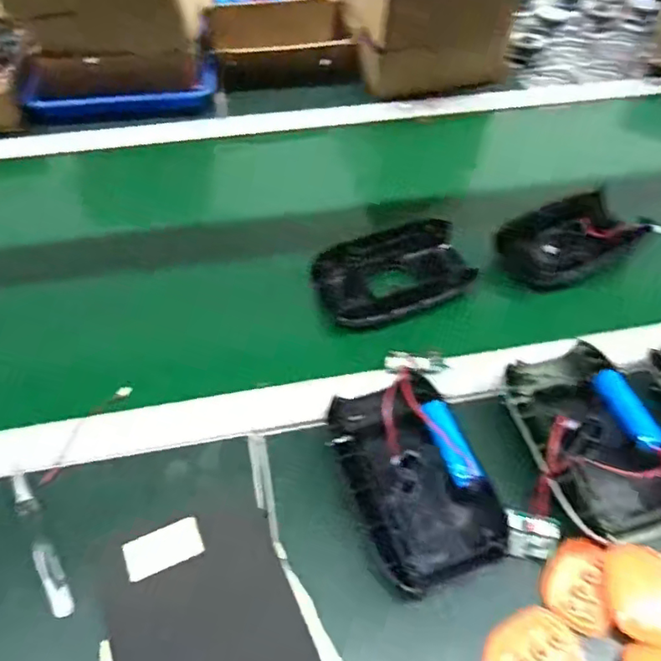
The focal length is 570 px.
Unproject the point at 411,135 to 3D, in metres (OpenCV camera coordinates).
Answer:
(0.142, -0.341, 0.990)

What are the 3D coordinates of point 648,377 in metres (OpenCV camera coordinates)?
(0.270, 0.040, 0.479)

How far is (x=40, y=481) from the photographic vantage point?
43.7cm

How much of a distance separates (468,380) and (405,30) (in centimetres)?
48.9

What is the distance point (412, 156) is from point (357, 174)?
0.350 feet

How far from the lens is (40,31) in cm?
72.9

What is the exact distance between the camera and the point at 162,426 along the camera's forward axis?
463mm

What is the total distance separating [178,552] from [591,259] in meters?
0.479

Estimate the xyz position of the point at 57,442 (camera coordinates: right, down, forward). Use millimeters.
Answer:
(-219, 90, 454)

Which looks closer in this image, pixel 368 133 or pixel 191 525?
pixel 191 525

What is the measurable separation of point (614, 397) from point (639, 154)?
0.650 metres

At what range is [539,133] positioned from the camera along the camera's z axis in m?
0.944

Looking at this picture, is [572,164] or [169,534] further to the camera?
[572,164]

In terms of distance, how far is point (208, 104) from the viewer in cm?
79.2

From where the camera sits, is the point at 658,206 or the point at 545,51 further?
the point at 545,51

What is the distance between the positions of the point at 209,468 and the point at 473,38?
2.139 feet

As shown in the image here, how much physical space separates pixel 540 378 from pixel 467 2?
521 mm

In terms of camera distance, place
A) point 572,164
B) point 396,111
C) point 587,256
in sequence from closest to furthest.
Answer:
point 587,256
point 396,111
point 572,164

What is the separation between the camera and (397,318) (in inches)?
21.40

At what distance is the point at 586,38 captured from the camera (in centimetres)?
91.0

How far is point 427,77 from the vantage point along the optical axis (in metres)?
0.791

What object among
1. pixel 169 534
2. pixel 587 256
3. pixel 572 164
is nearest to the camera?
pixel 169 534

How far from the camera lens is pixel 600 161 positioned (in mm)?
947
